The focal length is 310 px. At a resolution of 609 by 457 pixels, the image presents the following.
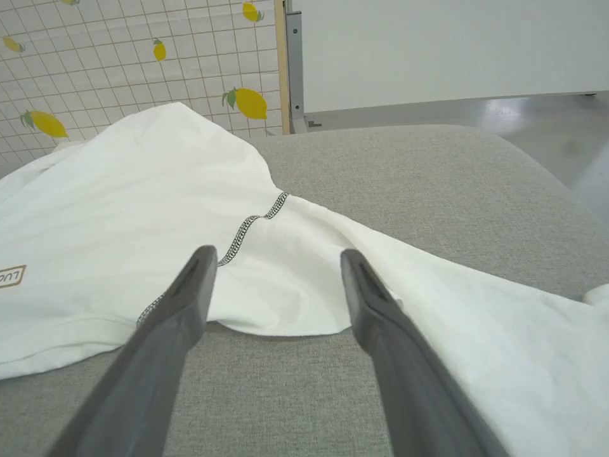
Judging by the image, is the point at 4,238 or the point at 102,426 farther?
the point at 4,238

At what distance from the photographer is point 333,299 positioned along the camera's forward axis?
221 millimetres

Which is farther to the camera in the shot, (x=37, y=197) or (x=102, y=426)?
(x=37, y=197)

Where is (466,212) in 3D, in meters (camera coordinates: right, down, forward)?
(0.147, -0.014, 0.303)

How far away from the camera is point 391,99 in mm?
1079

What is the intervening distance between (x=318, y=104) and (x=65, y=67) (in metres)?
0.740

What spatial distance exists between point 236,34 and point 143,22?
0.219 m

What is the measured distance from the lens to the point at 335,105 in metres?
1.068

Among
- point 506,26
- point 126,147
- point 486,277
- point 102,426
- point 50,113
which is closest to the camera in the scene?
point 102,426

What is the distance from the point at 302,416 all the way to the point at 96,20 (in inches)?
35.49

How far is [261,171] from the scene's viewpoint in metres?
0.330

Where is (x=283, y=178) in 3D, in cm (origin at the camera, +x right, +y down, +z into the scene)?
(-2.2, -5.2, 32.9)

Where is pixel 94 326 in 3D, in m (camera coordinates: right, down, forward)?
(-0.144, 0.068, 0.197)

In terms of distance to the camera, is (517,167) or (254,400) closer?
(254,400)

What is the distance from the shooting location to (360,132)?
0.423 metres

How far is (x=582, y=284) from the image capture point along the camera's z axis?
10.09 inches

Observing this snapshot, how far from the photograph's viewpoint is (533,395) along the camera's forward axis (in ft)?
0.617

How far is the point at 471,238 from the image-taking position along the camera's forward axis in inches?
11.05

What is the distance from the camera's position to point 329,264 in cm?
22.8

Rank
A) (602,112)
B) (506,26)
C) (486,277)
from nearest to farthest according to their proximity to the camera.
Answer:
(486,277) → (506,26) → (602,112)

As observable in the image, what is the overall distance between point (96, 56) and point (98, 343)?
817 millimetres

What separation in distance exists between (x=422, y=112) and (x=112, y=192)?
1104mm

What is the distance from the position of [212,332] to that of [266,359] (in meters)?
0.041
